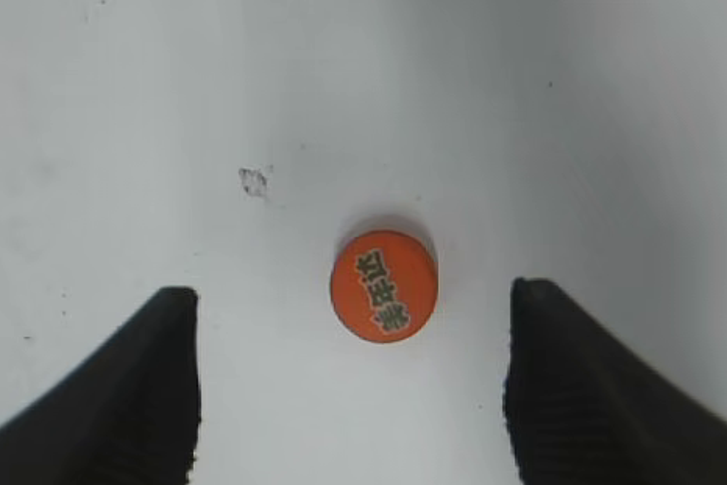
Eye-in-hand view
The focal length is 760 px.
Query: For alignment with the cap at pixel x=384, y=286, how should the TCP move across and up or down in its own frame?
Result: Shift 0.8 cm to the right and 2.9 cm down.
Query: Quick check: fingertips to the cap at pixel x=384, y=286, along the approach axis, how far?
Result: I'd say 6.4 cm.
